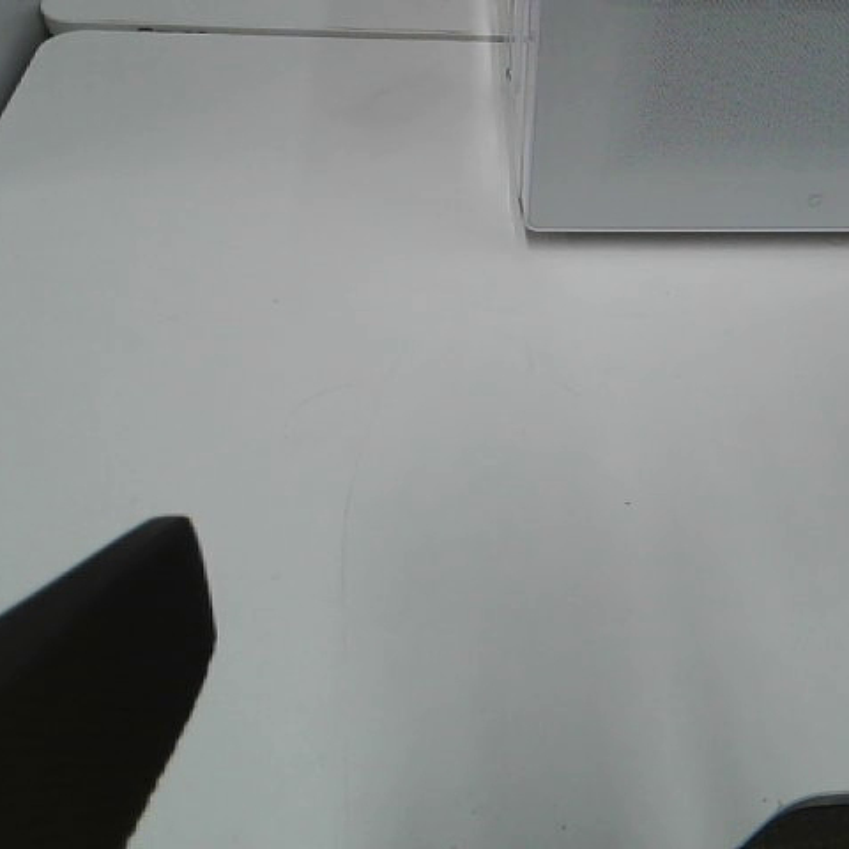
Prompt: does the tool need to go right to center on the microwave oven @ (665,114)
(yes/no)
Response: Yes.

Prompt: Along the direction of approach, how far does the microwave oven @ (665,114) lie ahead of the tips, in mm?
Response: 394 millimetres.

